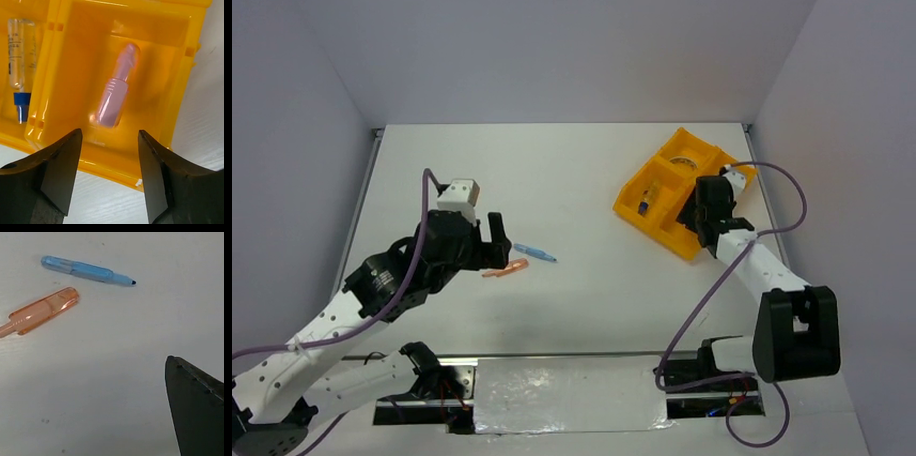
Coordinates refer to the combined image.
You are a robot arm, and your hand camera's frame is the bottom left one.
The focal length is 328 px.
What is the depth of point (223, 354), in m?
0.423
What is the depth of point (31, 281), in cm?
38.5
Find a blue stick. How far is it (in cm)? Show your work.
Pixel: (86, 271)
Opposite edges: (41, 260), (135, 283)
Size in the image = √((135 − 41)² + (283 − 260)²) = 97 px
True size ≈ 11.6 cm
Distance from the camera = focal length × true size / size in the image = 328 × 11.6 / 97 = 39.2 cm
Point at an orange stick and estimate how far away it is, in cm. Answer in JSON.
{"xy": [36, 311], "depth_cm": 37.1}
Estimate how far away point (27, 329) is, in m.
0.370
